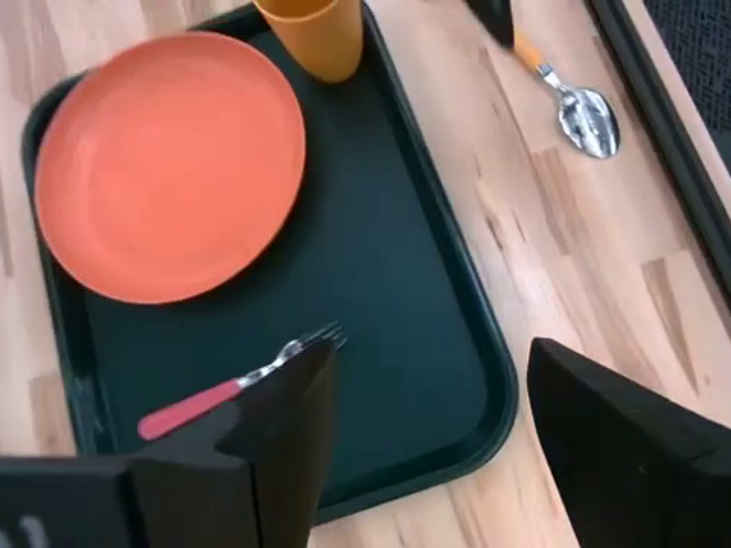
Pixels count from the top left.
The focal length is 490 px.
If someone blew on the orange-yellow handle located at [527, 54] from the side facing away from the middle of the photo, which way would it drift in the image, left or right? Answer in JSON. -> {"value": "left"}
For someone facing the lens head-on, which arm, right or left, could reach the orange-yellow handle without crossing their body? Answer in JSON. -> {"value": "left"}
